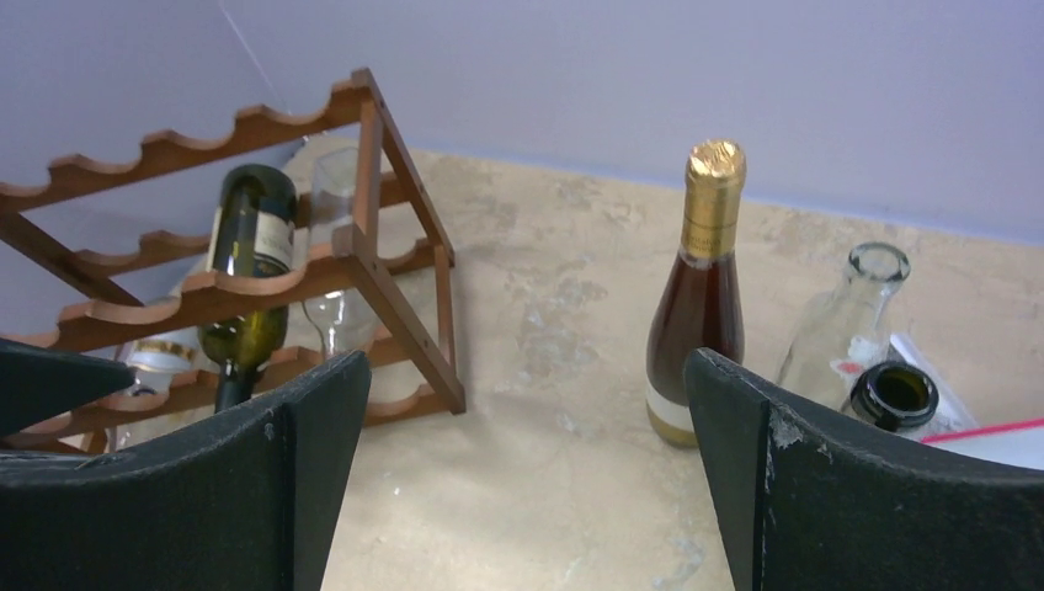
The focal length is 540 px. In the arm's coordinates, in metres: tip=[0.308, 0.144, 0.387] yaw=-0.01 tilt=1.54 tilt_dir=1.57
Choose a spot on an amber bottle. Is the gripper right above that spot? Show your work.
Amber bottle: at (702, 308)
Spot straight below the gripper: (617, 590)
Gap right in the picture ≈ 0.079 m
Gap up in the picture ≈ 0.123 m
Picture right, in the arm's axes = (cos(yaw), sin(yaw)) = (cos(-0.01), sin(-0.01)) = (1.000, -0.010)
Picture up, in the arm's axes = (-sin(yaw), cos(yaw)) = (0.010, 1.000)
Move = gap right · picture right + gap up · picture up = 0.079 · (1.000, -0.010) + 0.123 · (0.010, 1.000) = (0.080, 0.122) m
New position = tip + move = (0.308, 0.144) + (0.080, 0.122) = (0.388, 0.266) m
Distance to move = √(0.080² + 0.122²) = 0.146 m
Lined up (within 0.02 m)? 0.146 ≥ 0.02, so no
